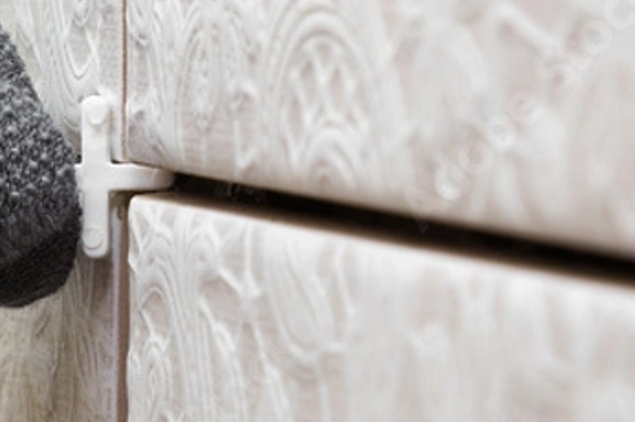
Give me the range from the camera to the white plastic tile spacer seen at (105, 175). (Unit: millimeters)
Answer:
262 mm
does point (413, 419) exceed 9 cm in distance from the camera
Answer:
yes
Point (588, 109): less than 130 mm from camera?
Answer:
no
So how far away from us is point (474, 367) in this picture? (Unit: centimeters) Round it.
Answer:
20 cm
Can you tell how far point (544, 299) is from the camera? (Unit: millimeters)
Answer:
192 mm
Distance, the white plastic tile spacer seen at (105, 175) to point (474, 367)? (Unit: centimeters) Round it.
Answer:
7 cm
